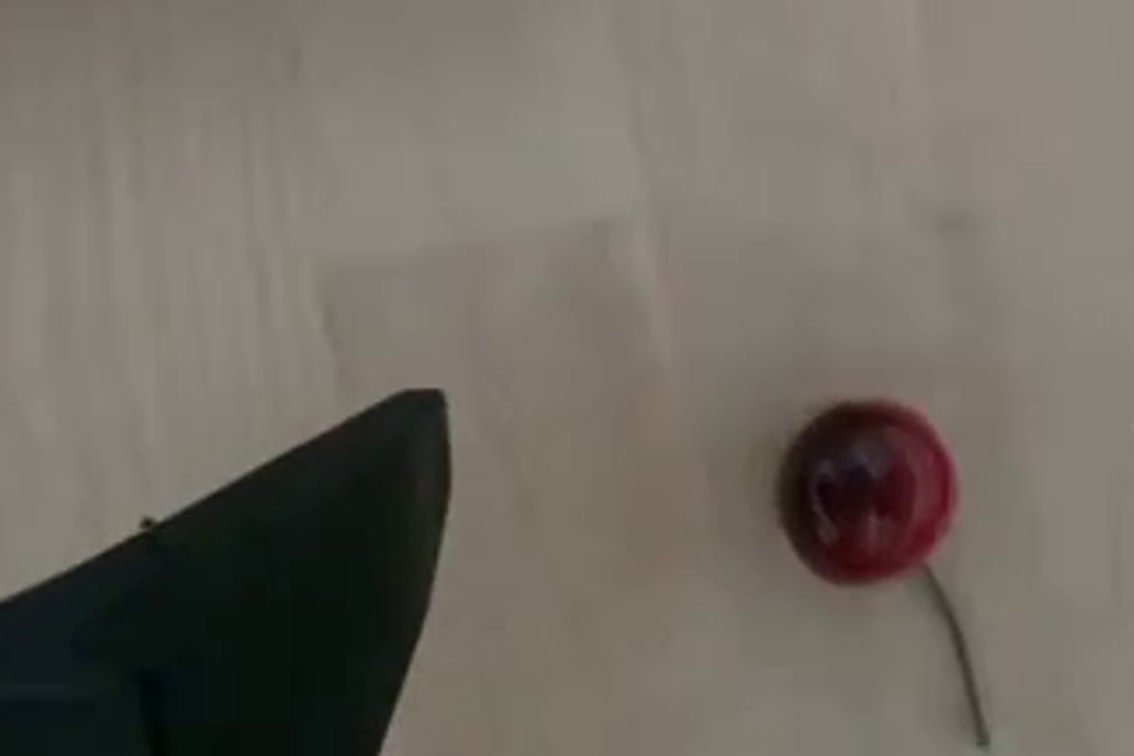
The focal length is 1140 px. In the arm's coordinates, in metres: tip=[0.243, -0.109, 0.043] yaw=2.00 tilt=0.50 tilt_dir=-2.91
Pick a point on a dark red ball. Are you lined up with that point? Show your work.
Dark red ball: at (866, 491)
Spot straight below the gripper: (726, 417)
Gap right in the picture ≈ 0.016 m
Gap up in the picture ≈ -0.009 m
Picture right, in the arm's axes = (cos(yaw), sin(yaw)) = (cos(2.00), sin(2.00)) = (-0.416, 0.909)
Picture up, in the arm's axes = (-sin(yaw), cos(yaw)) = (-0.909, -0.416)
Move = gap right * picture right + gap up * picture up = 0.016 * (-0.416, 0.909) + (-0.009) * (-0.909, -0.416) = (0.002, 0.018) m
New position = tip + move = (0.243, -0.109) + (0.002, 0.018) = (0.245, -0.091) m
Distance to move = sqrt(0.002^2 + 0.018^2) = 0.018 m
Lined up (within 0.02 m)? 0.018 < 0.02, so yes
